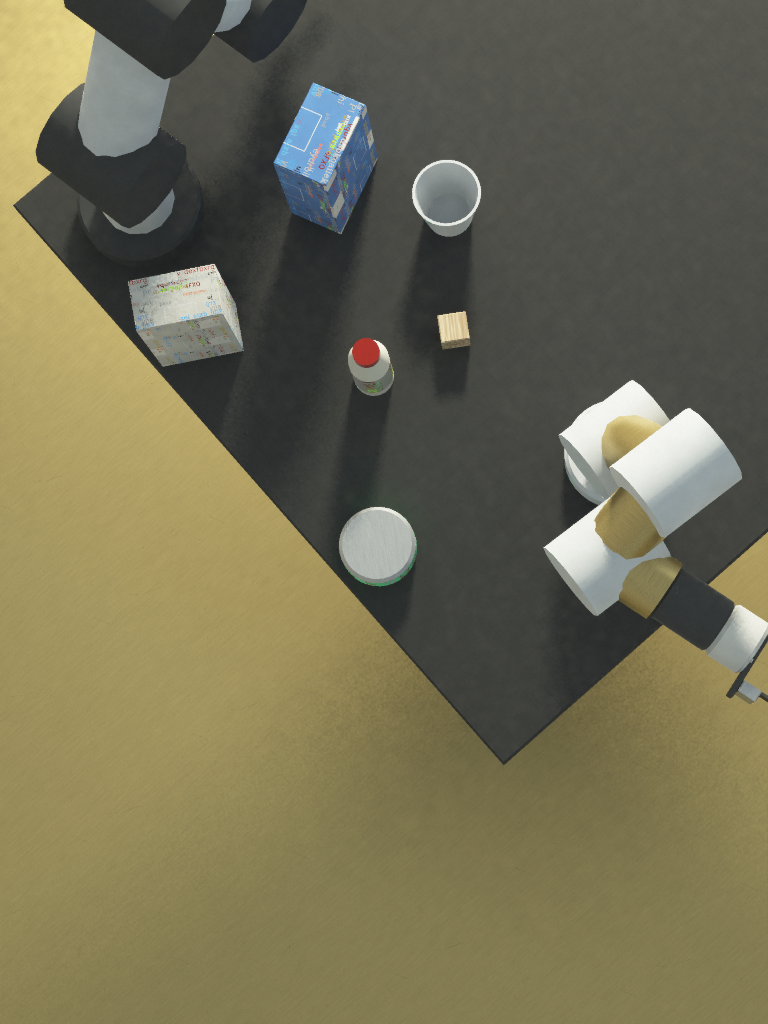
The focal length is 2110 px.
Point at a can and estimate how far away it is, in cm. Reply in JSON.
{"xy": [378, 546], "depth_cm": 232.1}
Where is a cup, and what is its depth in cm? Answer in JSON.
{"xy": [447, 196], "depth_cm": 241.4}
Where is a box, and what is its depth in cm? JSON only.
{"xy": [326, 158], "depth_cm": 225.3}
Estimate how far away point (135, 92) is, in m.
2.12
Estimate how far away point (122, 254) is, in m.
2.40
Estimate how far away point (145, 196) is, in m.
2.25
